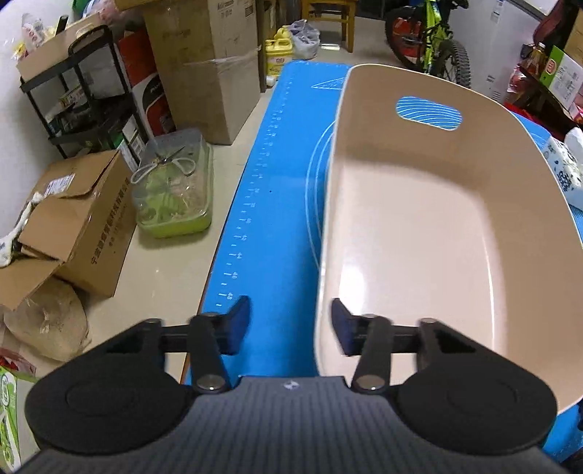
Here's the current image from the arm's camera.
> Is the surface at (x=76, y=122) nearer the camera than the surface at (x=263, y=137), or is it the reverse?
surface at (x=263, y=137)
> Give the pixel coordinates of a bicycle. Write "skip" for anything that's not in the picture.
(x=430, y=40)
> From where this photo was taken, how far away is the surface at (x=428, y=270) in m? Just the number.
0.238
> Find the blue mat. Give the pixel, then the depth in m. Write "skip" for anything that's not in the picture.
(x=277, y=226), 0.270 m
